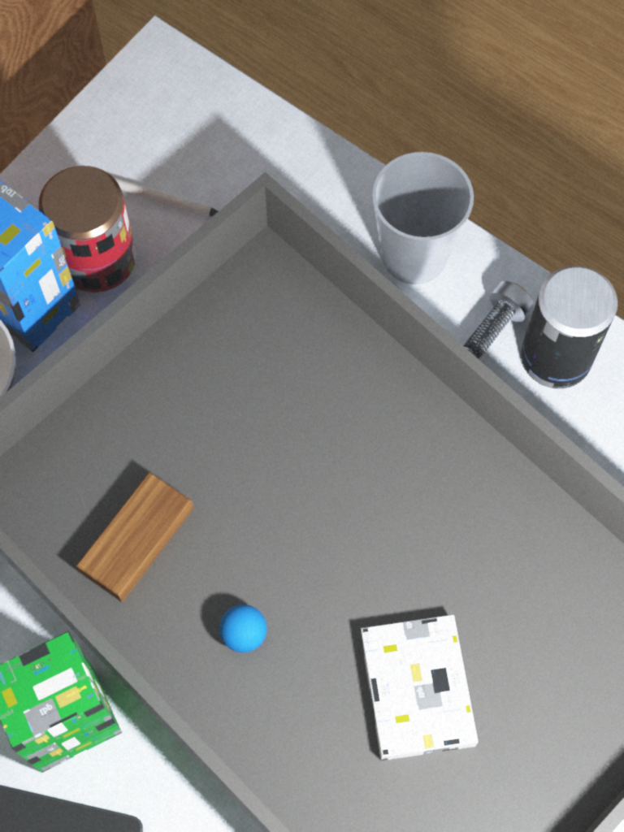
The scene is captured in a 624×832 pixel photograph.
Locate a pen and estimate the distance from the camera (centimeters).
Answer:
(166,198), 136.7 centimeters

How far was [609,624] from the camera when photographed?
48.07 inches

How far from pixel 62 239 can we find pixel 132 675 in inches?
15.10

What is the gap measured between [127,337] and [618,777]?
0.571m

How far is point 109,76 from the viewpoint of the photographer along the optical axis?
1429mm

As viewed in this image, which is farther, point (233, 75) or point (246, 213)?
point (233, 75)

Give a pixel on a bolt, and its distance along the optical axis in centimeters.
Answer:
(500, 316), 130.1 centimeters

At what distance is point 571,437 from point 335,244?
27.2 cm

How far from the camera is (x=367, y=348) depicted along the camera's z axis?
51.81 inches

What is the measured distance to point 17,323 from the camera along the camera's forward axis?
126.8 cm

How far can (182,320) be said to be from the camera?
4.351ft

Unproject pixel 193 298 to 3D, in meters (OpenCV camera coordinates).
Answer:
(-0.110, -0.109, 1.335)

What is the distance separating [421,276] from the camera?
1324mm

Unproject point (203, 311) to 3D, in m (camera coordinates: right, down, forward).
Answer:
(-0.100, -0.097, 1.330)

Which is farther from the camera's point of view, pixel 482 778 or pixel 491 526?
pixel 491 526

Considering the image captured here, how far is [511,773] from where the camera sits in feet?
3.855

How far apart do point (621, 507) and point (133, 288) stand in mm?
459

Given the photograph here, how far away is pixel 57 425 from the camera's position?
4.224 feet

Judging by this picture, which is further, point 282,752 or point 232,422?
point 232,422
